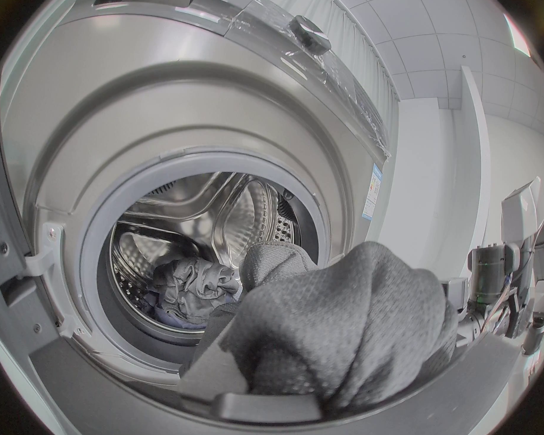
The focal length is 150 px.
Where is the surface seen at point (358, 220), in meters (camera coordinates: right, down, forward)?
(0.170, 0.006, 0.277)

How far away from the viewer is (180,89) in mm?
86

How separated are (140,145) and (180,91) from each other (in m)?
0.052

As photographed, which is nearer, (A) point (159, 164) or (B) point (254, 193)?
(A) point (159, 164)

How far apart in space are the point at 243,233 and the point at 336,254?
0.317 meters

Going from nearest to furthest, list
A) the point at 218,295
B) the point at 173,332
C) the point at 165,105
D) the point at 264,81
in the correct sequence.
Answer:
the point at 165,105 → the point at 264,81 → the point at 173,332 → the point at 218,295

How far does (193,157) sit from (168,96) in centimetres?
5.5

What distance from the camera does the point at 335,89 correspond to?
0.510ft

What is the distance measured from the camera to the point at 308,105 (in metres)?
0.146

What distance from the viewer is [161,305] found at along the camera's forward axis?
270 millimetres

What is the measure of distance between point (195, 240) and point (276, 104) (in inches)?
14.94

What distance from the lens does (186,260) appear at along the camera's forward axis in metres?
0.315

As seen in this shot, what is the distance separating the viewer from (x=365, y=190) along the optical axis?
0.265 metres

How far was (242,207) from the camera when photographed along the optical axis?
0.482 meters

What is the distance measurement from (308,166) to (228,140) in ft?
0.333

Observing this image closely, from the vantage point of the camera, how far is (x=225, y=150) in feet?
0.386

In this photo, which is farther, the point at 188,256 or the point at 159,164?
the point at 188,256

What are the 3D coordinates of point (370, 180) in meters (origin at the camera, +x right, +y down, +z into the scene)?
(0.194, -0.074, 0.268)

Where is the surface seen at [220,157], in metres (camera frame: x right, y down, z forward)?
(-0.042, -0.049, 0.116)

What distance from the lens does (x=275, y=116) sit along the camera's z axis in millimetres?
137

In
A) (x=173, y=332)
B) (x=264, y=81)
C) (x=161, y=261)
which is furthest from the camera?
(x=161, y=261)

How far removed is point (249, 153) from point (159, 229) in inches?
13.96

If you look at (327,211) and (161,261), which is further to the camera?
(161,261)
